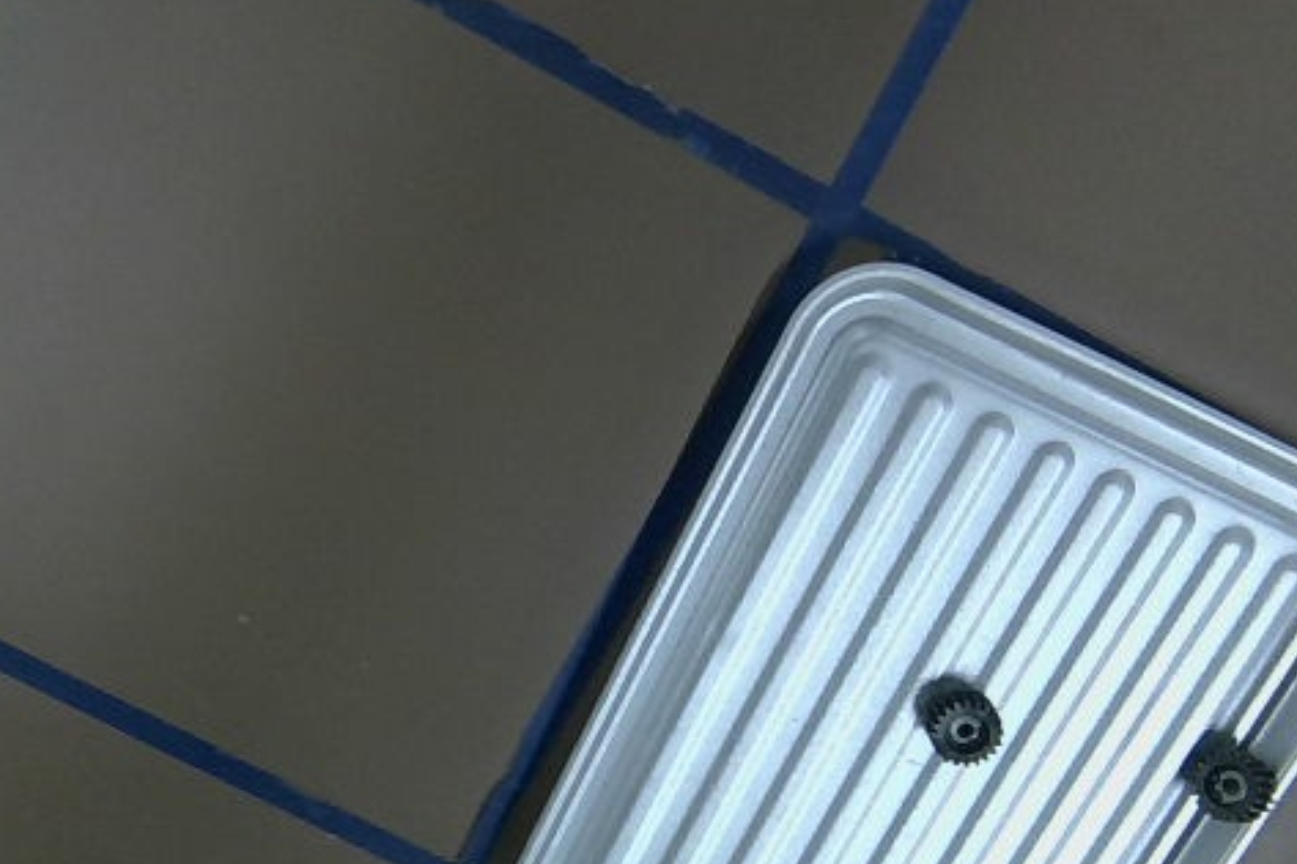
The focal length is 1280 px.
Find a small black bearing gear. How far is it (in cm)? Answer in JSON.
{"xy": [963, 725], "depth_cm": 39.4}
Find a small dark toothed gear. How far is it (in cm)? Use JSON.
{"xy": [1232, 780], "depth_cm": 38.9}
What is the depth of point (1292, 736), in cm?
38.9
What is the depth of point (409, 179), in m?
0.36
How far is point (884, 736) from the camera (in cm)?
40.1
